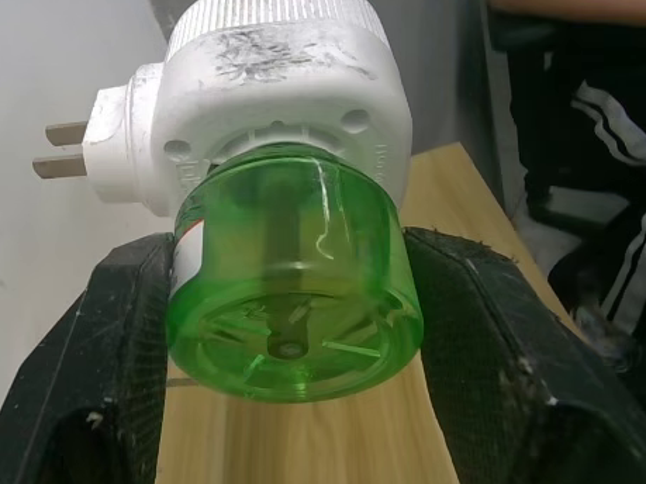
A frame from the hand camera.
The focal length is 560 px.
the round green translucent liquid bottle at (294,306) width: 35 mm
